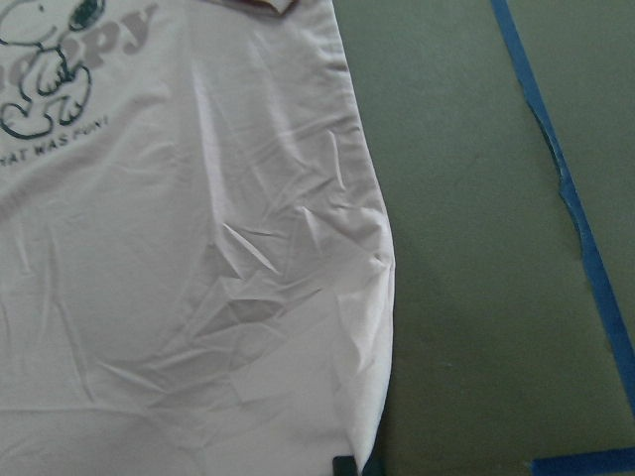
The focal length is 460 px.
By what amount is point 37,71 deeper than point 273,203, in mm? 92
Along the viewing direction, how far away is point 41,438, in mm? 289
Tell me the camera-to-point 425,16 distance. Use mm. 334
